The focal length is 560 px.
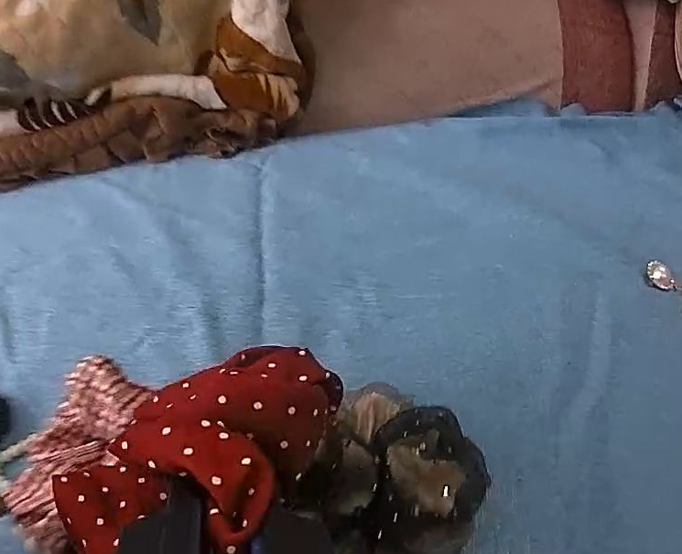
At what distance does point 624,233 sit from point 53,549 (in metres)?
0.365

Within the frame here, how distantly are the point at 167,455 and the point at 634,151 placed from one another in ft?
1.516

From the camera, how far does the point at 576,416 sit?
23.8 cm

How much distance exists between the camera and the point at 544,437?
0.231 m

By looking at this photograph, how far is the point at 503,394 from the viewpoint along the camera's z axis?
25.1 centimetres

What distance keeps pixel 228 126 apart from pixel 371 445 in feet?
1.115

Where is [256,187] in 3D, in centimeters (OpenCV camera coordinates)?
(-6.0, -6.5, 40.2)

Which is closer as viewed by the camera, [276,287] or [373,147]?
[276,287]

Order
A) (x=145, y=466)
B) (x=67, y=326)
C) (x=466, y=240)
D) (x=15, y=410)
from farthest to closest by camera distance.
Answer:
1. (x=466, y=240)
2. (x=67, y=326)
3. (x=15, y=410)
4. (x=145, y=466)

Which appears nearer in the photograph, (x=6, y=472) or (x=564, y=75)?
(x=6, y=472)

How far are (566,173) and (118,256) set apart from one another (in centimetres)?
32.8

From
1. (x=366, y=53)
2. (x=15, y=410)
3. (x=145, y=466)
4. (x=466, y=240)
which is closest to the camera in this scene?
(x=145, y=466)

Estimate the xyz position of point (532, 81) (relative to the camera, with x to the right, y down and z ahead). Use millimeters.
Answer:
(188, -184, 494)

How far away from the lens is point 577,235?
0.342 m

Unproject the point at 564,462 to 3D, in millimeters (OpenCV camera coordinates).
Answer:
(100, 76, 221)

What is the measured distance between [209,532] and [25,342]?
0.812ft

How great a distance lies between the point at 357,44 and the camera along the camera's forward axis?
0.462 meters

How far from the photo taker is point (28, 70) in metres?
0.376

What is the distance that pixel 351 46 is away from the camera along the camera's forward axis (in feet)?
1.517

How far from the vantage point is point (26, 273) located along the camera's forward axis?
0.334m

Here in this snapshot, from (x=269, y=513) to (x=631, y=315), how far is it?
10.23 inches

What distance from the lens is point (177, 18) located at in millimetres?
407
